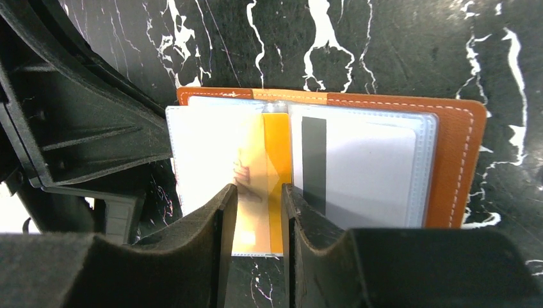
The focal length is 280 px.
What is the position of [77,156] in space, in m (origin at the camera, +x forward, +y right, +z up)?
(0.158, -0.112, 0.000)

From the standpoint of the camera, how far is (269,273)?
199 millimetres

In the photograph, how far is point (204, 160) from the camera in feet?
0.530

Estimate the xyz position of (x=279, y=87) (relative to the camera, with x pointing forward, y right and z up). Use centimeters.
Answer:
(14.2, 0.3, 3.6)

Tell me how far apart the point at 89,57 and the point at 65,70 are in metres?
0.033

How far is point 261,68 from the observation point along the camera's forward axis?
0.145 meters

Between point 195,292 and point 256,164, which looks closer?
point 195,292

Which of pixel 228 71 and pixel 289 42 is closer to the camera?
pixel 289 42

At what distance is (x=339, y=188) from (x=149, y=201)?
0.221 meters

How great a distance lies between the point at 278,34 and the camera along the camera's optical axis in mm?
132

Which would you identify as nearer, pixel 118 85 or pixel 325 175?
pixel 325 175

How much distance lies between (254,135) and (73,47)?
110mm

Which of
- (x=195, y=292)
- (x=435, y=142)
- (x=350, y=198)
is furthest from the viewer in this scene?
(x=350, y=198)

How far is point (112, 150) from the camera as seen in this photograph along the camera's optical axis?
16.3cm

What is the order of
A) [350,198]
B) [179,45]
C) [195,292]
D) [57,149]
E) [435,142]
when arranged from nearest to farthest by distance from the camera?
[195,292] < [435,142] < [350,198] < [57,149] < [179,45]

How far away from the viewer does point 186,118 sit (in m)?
0.155

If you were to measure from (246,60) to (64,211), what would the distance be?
27.5 centimetres

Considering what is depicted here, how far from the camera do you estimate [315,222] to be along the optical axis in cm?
8.9

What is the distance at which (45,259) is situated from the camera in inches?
1.24

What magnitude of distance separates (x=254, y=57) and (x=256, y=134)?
4.0cm

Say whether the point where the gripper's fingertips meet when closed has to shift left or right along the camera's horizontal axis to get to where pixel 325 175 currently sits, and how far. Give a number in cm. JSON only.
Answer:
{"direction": "right", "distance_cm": 3.3}

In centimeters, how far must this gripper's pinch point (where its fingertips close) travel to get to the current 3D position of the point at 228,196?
2.4

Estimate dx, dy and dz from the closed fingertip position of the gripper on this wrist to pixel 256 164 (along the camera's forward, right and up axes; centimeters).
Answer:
(0.1, -0.1, 1.3)

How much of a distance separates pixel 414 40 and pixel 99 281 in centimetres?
11.4

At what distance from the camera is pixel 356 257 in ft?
0.125

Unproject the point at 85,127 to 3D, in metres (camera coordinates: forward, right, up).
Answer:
(0.152, -0.103, 0.016)

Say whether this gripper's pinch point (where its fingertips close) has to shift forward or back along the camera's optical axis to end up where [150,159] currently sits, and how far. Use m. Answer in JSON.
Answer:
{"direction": "forward", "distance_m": 0.022}
